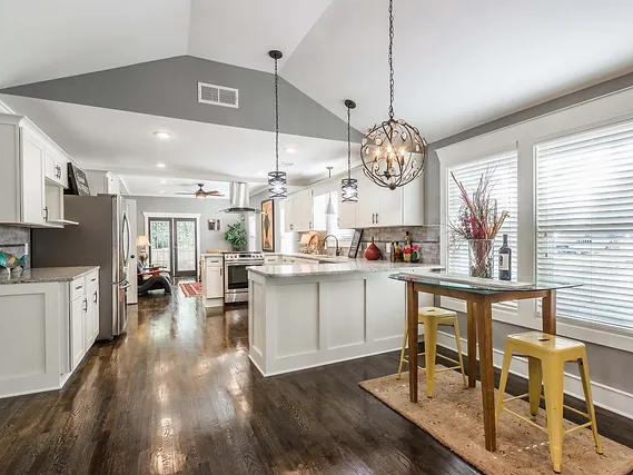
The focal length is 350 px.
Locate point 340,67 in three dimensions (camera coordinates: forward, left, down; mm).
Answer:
(3460, -242, -1670)

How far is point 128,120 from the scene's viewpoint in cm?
368

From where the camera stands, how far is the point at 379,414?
2.47 metres

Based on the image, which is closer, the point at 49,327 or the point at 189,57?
the point at 49,327

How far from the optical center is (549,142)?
288cm

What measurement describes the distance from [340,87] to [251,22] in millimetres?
1115

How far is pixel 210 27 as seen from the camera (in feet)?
10.3

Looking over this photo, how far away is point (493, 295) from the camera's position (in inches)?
79.2

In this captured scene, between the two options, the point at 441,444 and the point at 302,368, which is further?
the point at 302,368

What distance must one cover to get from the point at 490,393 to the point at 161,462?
1868 mm

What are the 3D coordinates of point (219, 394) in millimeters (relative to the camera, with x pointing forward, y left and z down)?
(2806, 762, 1237)

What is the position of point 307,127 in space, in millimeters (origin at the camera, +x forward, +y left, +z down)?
(4188, 103, -1305)

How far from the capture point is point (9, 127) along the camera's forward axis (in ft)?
9.27

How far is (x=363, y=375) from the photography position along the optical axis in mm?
3174

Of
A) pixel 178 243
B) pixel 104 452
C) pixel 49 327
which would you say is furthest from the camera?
pixel 178 243

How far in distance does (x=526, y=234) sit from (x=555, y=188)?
0.44 metres

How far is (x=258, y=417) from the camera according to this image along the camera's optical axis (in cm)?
244

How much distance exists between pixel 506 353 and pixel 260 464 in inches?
61.3

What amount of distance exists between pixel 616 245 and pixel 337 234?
168 inches

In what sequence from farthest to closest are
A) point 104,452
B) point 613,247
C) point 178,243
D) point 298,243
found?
point 178,243
point 298,243
point 613,247
point 104,452

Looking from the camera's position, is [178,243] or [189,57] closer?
[189,57]

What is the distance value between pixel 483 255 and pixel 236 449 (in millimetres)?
1954

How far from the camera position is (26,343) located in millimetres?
2879
